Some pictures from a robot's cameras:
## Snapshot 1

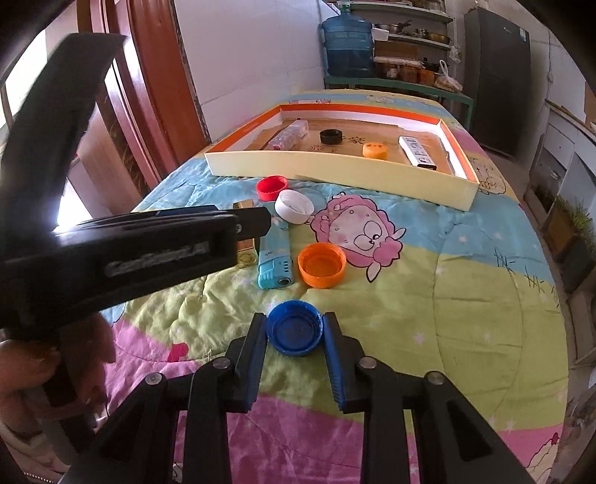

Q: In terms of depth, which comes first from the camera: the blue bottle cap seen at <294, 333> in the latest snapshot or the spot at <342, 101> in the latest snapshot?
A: The blue bottle cap seen at <294, 333> in the latest snapshot
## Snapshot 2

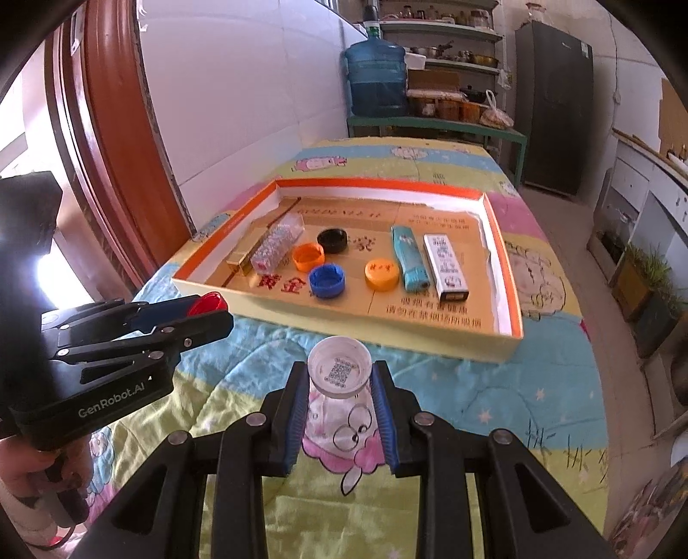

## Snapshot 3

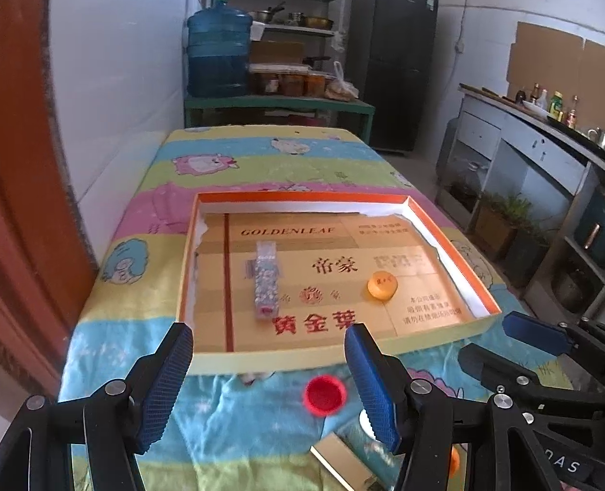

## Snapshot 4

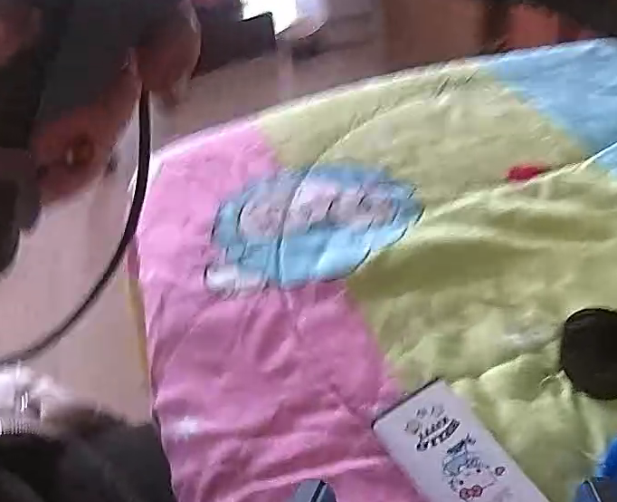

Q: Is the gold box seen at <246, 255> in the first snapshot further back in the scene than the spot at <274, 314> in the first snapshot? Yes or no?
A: Yes
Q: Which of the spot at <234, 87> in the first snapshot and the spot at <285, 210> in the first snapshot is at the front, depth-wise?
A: The spot at <285, 210> in the first snapshot
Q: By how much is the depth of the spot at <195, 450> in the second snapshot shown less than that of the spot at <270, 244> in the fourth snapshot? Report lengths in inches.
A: 6.2 in
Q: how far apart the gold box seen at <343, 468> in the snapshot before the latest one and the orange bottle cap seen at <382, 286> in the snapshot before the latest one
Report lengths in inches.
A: Approx. 7.0 in
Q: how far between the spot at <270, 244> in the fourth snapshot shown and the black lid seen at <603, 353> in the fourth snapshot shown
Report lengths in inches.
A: Approx. 5.2 in
